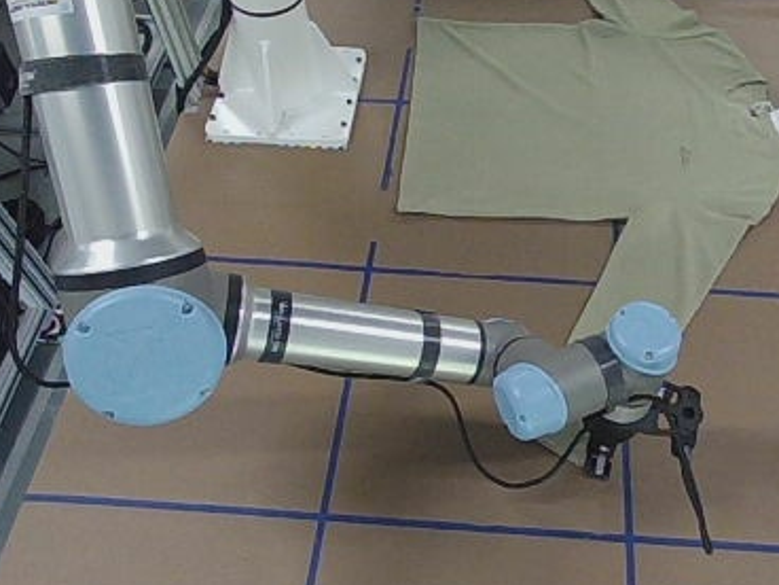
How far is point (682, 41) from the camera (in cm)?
157.8
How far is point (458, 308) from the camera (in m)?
1.21
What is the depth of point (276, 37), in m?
1.31
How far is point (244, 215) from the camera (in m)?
1.32
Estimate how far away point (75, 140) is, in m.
0.58
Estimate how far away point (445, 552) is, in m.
0.99
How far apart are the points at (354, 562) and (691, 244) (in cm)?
72.0
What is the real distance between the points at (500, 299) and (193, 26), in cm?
73.3
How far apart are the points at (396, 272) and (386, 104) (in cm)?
39.5
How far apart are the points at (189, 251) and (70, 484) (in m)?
0.60
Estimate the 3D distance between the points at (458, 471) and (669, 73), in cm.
89.7
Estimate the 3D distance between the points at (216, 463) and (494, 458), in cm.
37.6
